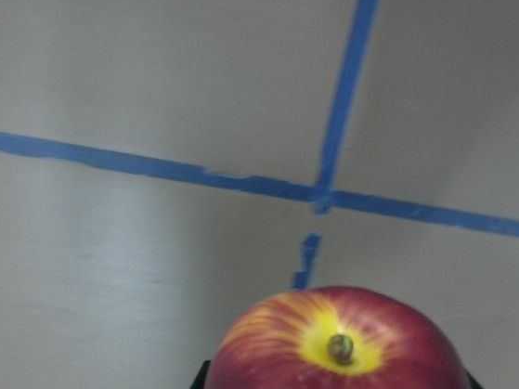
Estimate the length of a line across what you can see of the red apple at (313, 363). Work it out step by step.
Real size ~ 7.7 cm
Opposite edges: (212, 363), (460, 363)
Size in pixels = 460 - 212 = 248 px
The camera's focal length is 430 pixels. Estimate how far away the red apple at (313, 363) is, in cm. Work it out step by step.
Depth = focal length * real size / size in pixels = 430 * 7.7 / 248 = 13.4 cm
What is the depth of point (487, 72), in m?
0.218
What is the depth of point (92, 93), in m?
0.205
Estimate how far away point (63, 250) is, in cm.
23.1
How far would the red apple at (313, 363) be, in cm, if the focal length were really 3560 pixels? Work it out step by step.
Depth = focal length * real size / size in pixels = 3560 * 7.7 / 248 = 110.5 cm
